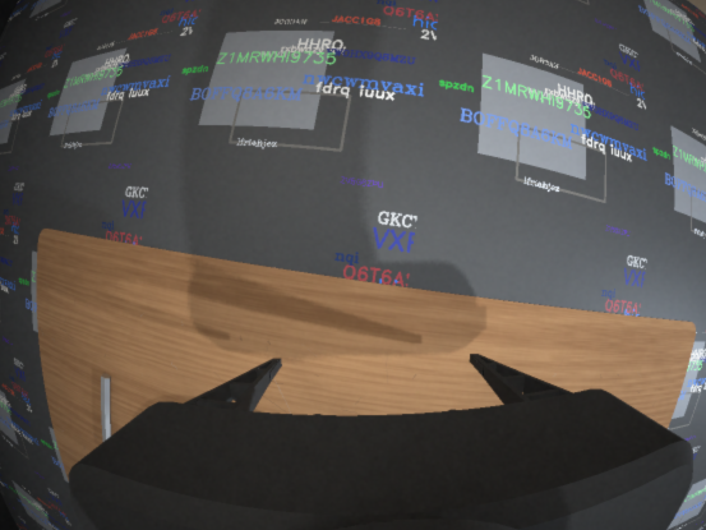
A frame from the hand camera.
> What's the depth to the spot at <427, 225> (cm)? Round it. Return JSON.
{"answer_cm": 18}
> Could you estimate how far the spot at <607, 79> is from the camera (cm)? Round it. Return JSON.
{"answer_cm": 16}
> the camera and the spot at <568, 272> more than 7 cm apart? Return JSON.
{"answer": true}
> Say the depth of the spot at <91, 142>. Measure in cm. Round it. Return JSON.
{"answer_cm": 19}
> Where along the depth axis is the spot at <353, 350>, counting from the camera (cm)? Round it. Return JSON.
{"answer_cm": 18}
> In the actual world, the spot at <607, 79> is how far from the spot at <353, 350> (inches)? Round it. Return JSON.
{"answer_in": 10}
